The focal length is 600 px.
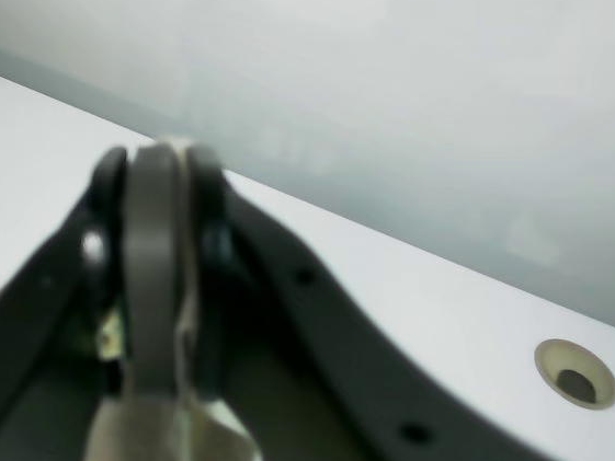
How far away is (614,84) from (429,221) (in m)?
0.211

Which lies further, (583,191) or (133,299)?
(583,191)

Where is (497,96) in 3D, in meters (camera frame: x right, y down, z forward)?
(0.168, -0.124, 0.603)

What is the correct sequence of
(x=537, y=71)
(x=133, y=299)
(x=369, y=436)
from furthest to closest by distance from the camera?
(x=537, y=71)
(x=133, y=299)
(x=369, y=436)

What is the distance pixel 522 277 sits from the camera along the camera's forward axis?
71.2 centimetres

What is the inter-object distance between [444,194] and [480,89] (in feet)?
0.392

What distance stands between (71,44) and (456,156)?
45.2 cm

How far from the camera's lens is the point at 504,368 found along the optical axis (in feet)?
1.766

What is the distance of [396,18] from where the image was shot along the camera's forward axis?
0.581 metres

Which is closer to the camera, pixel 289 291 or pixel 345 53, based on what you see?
pixel 289 291

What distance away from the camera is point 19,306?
0.072m

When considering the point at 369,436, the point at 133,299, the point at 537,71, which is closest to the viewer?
the point at 369,436

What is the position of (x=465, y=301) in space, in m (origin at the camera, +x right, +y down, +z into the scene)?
(0.134, 0.063, 0.579)

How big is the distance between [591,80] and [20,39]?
0.614 metres

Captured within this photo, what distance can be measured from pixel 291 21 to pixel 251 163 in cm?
17.6

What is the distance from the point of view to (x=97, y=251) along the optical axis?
0.282 ft

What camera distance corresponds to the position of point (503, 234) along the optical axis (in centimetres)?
68.7

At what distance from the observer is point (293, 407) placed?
3.00 inches

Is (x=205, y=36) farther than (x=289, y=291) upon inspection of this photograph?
Yes

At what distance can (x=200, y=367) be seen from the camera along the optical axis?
101mm

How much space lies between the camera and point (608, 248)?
0.666 metres

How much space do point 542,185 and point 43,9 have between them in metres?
0.574

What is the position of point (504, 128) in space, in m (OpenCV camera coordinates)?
(0.179, -0.097, 0.619)
